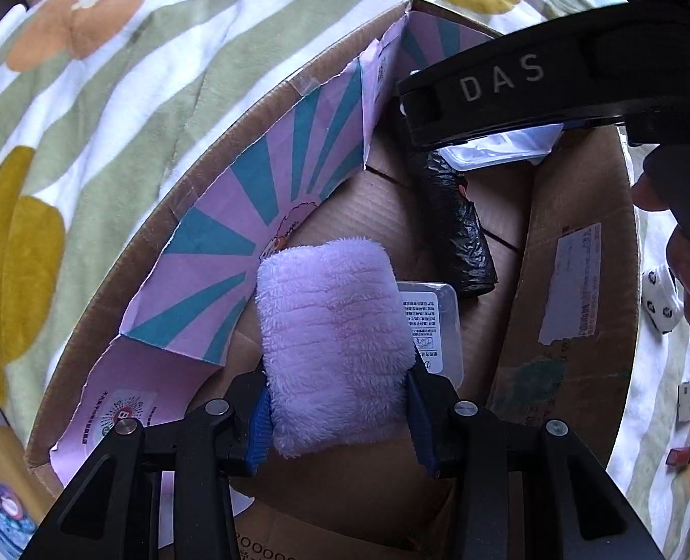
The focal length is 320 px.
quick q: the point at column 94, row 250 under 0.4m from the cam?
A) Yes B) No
A) Yes

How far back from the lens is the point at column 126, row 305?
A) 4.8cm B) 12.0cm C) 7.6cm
C) 7.6cm

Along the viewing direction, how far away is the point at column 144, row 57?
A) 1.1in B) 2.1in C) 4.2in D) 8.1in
D) 8.1in

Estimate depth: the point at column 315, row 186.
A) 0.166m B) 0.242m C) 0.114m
A) 0.166m

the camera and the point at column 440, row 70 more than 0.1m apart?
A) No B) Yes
A) No

